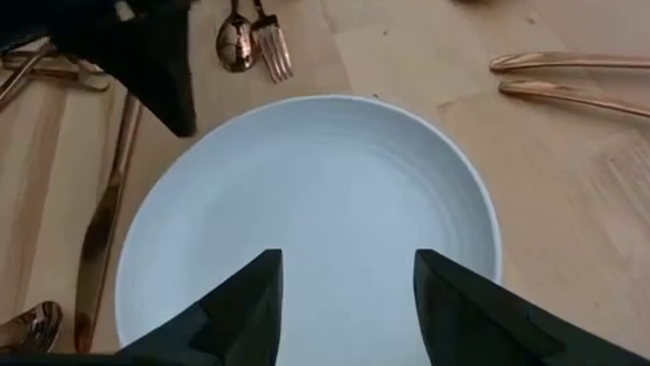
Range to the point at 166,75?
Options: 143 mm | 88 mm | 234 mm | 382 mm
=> 234 mm
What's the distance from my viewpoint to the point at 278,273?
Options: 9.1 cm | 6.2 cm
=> 9.1 cm
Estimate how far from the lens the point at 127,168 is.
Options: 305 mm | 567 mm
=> 305 mm
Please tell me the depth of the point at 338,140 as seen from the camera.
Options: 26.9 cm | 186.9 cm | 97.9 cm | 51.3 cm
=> 26.9 cm
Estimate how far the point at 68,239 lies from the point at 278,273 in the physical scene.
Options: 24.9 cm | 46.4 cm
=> 24.9 cm
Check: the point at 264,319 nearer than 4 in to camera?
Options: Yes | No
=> Yes
